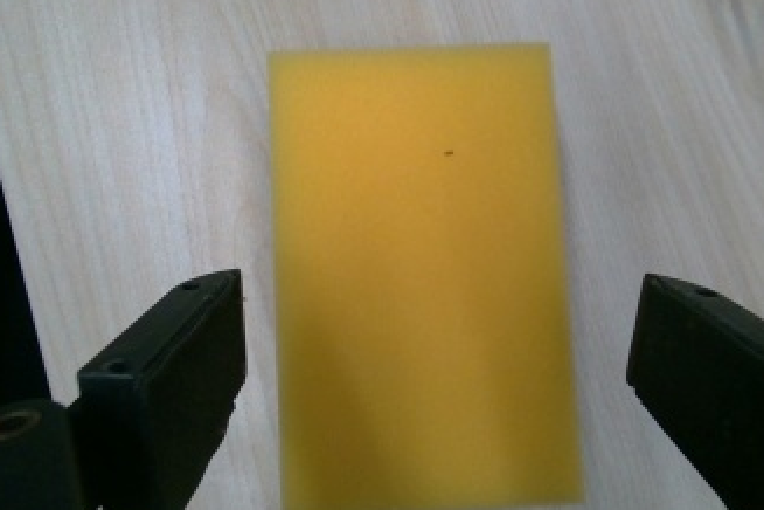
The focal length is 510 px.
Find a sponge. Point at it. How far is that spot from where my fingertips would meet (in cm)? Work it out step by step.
Where the fingertips would meet: pixel (426, 298), depth ≈ 11.2 cm
Sponge: pixel (426, 370), depth ≈ 11.7 cm
Ahead = object depth - fingertip depth = 11.7 - 11.2 = 0.5 cm
Right of the fingertips ≈ 0.0 cm
Down from the fingertips ≈ 1.7 cm
Straight-line distance = sqrt(ahead^2 + right^2 + down^2) = sqrt(0.5^2 + 0.0^2 + 1.7^2) = 1.8 cm
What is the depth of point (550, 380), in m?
0.12
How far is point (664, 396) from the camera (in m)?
0.08
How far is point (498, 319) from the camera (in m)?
0.12
